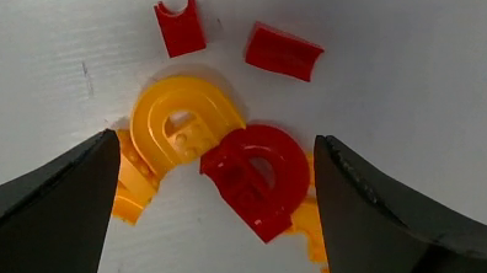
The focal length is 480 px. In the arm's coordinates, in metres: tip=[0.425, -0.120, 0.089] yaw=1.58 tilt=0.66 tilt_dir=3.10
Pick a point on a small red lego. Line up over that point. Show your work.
Small red lego: pixel (182, 32)
Where the gripper would land: (216, 91)
Offset right in the image ~ -0.015 m
Offset up in the image ~ 0.027 m
Image right, in the arm's axes = (cos(yaw), sin(yaw)) = (cos(1.58), sin(1.58)) = (-0.009, 1.000)
Image up, in the arm's axes = (-sin(yaw), cos(yaw)) = (-1.000, -0.009)
Move = offset right * image right + offset up * image up = -0.015 * (-0.009, 1.000) + 0.027 * (-1.000, -0.009) = (-0.027, -0.015) m
Target = tip + move = (0.425, -0.120) + (-0.027, -0.015) = (0.398, -0.135) m
Distance to move = sqrt((-0.027)**2 + (-0.015)**2) = 0.031 m
Lined up before moving (within 0.02 m)? 0.031 >= 0.02, so no
